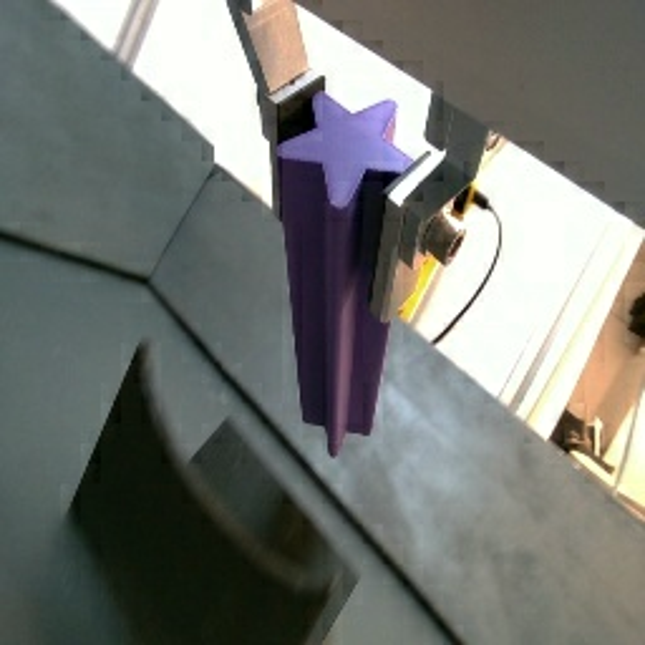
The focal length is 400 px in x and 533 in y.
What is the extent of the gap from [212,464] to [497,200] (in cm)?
50.0

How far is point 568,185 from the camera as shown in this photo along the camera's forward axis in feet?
1.760

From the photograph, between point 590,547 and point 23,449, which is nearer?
point 23,449

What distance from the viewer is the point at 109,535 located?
0.183m

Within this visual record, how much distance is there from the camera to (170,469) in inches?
6.74

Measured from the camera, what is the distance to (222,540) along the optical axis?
15.8 centimetres

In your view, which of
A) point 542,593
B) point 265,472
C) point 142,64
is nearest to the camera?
point 265,472

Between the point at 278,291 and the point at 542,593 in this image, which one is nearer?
the point at 542,593

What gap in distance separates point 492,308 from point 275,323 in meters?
0.310

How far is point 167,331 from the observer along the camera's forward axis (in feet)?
1.443

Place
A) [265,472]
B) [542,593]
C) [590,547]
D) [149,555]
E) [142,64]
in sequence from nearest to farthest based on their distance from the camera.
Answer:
[149,555], [265,472], [542,593], [590,547], [142,64]

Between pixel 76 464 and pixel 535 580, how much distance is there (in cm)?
37.2

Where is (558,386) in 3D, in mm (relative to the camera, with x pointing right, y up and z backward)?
(308, -59, -496)

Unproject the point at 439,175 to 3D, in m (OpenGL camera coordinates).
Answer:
(0.033, 0.030, -0.103)

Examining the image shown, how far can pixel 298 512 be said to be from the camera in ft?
0.827

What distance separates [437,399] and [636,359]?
209.37 inches

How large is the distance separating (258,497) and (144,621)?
0.308 ft

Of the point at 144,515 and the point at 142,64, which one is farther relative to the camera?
the point at 142,64

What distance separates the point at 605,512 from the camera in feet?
1.275

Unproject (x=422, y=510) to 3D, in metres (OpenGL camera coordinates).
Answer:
(0.101, -0.132, -0.373)

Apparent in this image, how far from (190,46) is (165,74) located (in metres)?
0.072

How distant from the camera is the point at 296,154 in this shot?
118mm

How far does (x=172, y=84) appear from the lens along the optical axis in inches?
32.31
